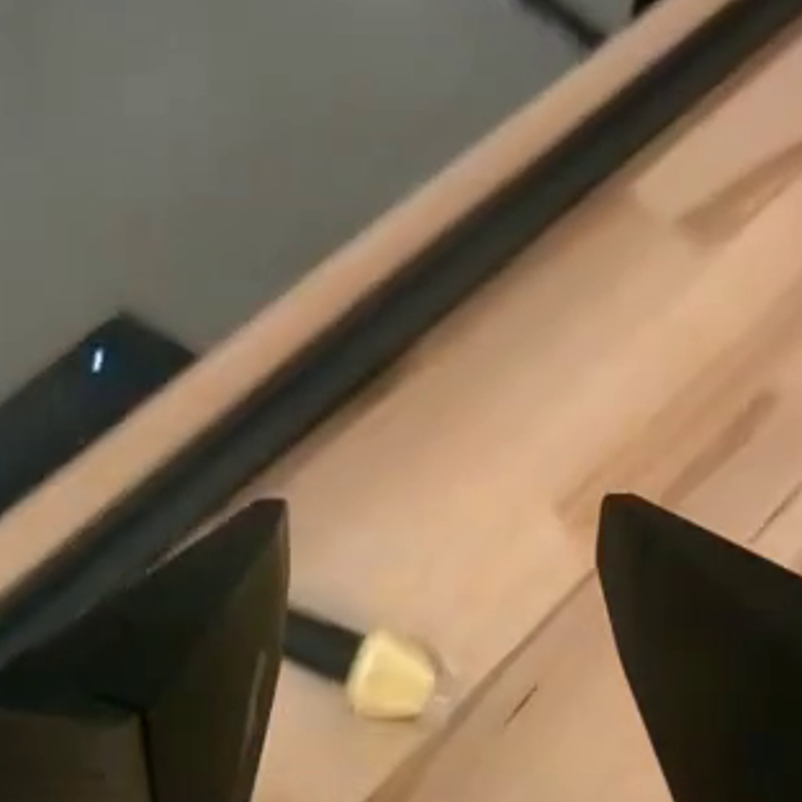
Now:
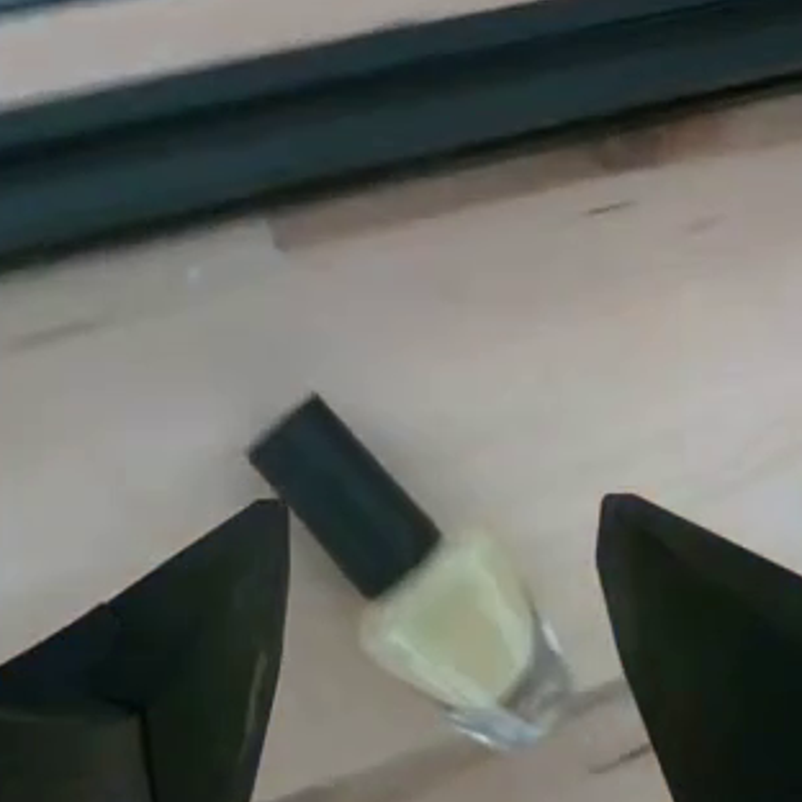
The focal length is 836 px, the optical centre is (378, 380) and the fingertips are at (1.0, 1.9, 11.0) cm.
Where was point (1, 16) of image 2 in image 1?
[45, 481]
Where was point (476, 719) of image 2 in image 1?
[420, 721]
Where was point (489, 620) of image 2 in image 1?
[403, 666]
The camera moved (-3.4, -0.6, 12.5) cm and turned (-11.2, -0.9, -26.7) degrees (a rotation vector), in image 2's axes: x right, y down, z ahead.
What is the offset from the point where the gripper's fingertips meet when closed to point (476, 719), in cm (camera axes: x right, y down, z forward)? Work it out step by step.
In image 1: (420, 721)
Lens distortion: small
With the camera's turn undone = (420, 721) rotated by (11.2, 0.9, 26.7) degrees = (317, 534)
Shift in y = 534 − 719 = -185 px
Pixels from centre = 534 − 380 = 154 px
Depth = (focal length × move down − pixels from centre × move ahead) / shift = (836 × (-0.6) − 154 × 12.5) / (-185) = (-501.6 − 1925) / (-185) = -2426.6 / (-185) = 13.1 cm
Right of the camera = (x − centre x) × depth / focal length = (476 − 378) × 13.1 / 836 = 1.5 cm
Down from the camera = (y − centre y) × depth / focal length = (719 − 380) × 13.1 / 836 = 5.3 cm
Offset = (right, down, depth) − fingertips = (1.5, 5.3, 13.1) − (1.0, 1.9, 11.0) = (0.5, 3.4, 2.1) cm
Would closing now pinch that exact spot? no
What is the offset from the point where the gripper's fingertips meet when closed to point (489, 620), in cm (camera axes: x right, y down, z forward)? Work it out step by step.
In image 1: (403, 666)
Lens distortion: small
With the camera's turn undone = (403, 666) rotated by (11.2, 0.9, 26.7) degrees = (325, 483)
Shift in x = 325 − 489 = -164 px
Pixels from centre = 325 − 378 = -53 px
Depth = (focal length × move right − pixels from centre × move ahead) / shift = (836 × (-3.4) − (-53) × 12.5) / (-164) = (-2842.4 − (-662.5)) / (-164) = -2179.9 / (-164) = 13.3 cm
Right of the camera = (x − centre x) × depth / focal length = (489 − 378) × 13.3 / 836 = 1.8 cm
Down from the camera = (y − centre y) × depth / focal length = (620 − 380) × 13.3 / 836 = 3.8 cm
Offset = (right, down, depth) − fingertips = (1.8, 3.8, 13.3) − (1.0, 1.9, 11.0) = (0.8, 1.9, 2.3) cm
Would closing now pinch that exact spot? no
